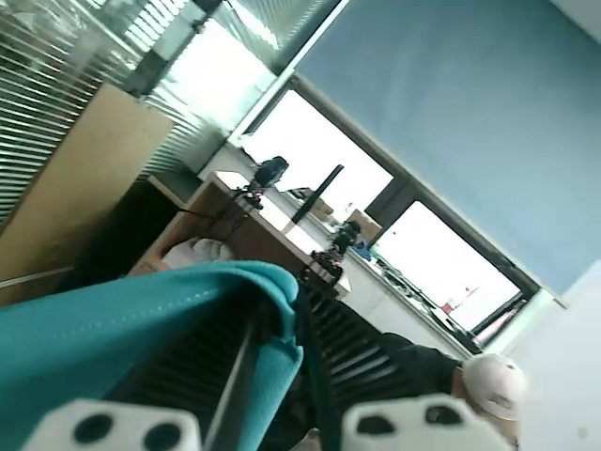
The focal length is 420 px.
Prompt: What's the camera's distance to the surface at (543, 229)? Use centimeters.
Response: about 249 centimeters

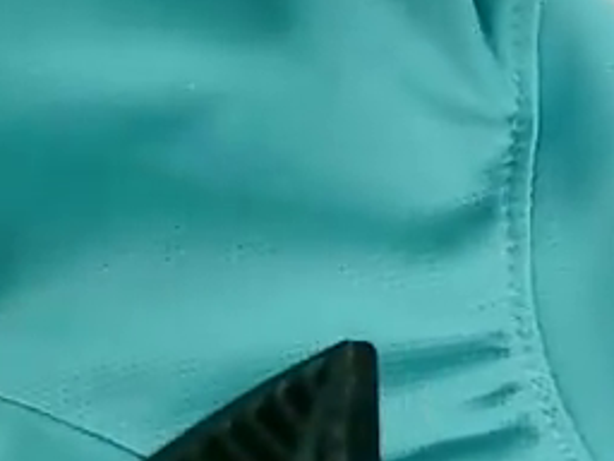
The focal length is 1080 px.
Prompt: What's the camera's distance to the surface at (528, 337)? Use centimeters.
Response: about 18 centimeters

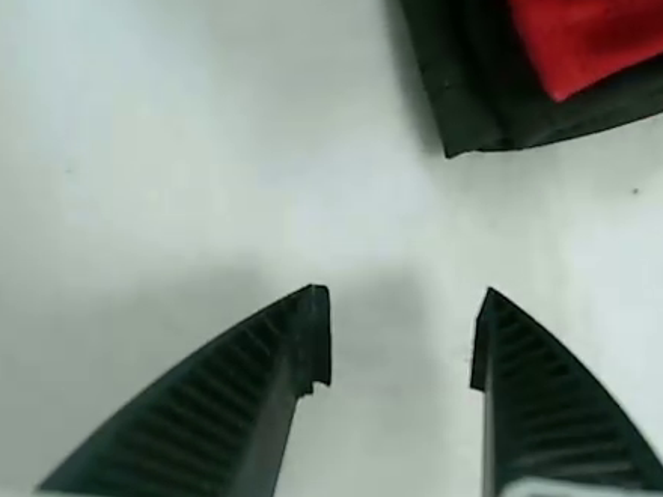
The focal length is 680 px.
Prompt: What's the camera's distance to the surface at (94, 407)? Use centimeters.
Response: about 13 centimeters

